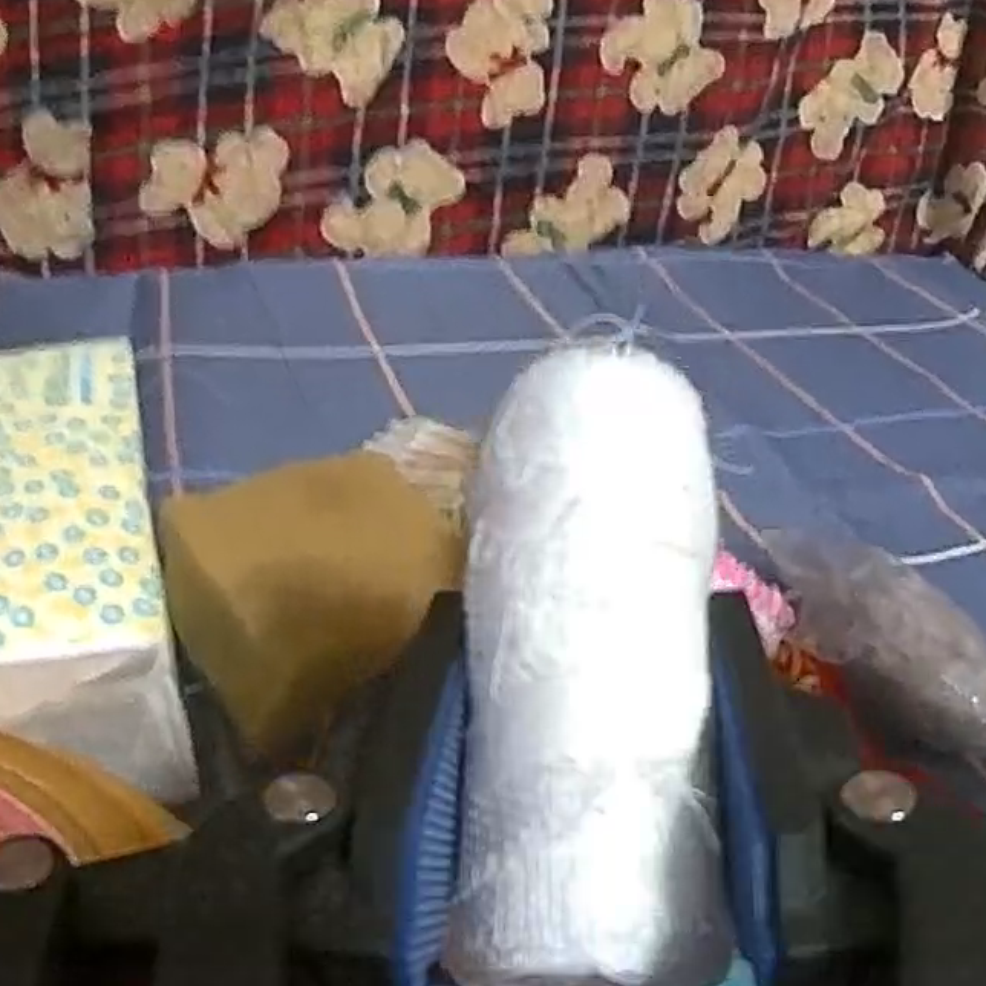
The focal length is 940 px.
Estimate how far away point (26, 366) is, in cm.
22.0
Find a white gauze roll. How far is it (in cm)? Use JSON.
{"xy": [594, 874], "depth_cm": 7.8}
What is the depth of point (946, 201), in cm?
63.9
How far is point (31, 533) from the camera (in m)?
0.163
